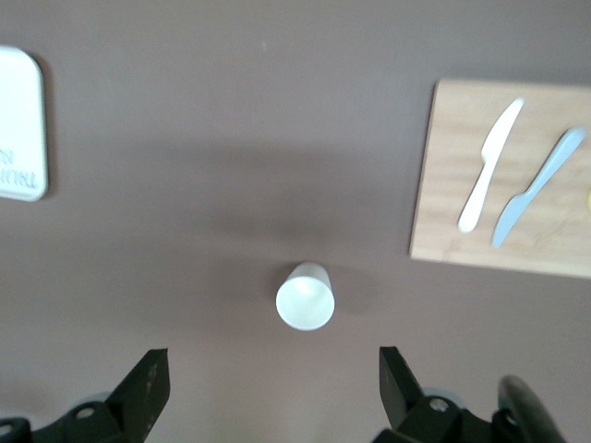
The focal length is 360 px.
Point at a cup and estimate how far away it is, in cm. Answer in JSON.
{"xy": [305, 295], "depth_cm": 47.6}
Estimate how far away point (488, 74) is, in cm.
44.8
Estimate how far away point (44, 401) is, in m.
0.686
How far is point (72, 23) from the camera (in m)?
0.499
